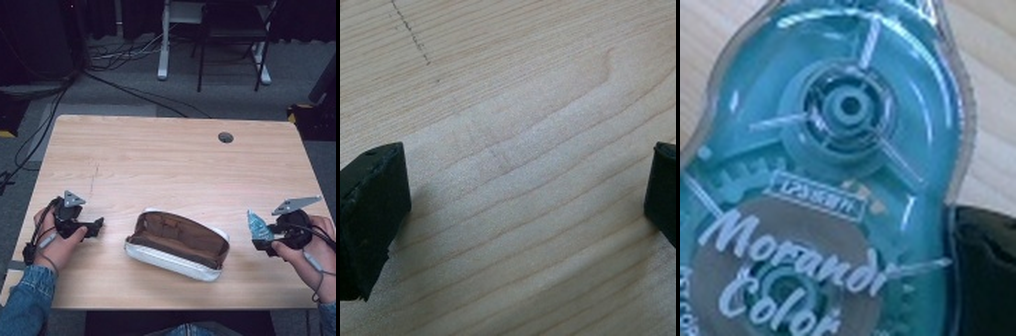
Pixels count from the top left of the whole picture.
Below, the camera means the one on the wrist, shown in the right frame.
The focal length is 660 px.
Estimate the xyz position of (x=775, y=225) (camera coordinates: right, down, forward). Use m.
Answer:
(-0.010, 0.008, 0.088)

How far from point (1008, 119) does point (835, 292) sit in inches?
5.40

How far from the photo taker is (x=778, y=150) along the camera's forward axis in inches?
3.53

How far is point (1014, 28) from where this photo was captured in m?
0.22

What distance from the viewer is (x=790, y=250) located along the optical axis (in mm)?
87

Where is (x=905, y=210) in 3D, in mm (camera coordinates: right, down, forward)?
(7, 6, 91)

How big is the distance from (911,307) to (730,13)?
5.71 inches

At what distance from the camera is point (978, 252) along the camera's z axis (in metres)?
0.09

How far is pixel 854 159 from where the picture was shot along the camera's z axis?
90 millimetres

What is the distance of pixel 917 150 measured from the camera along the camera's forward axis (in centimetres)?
9.2

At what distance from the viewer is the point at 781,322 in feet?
0.28

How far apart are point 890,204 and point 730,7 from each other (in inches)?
5.49

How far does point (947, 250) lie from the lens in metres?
0.10

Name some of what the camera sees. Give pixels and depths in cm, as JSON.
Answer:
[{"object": "correction tape", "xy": [790, 207], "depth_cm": 8.8}]
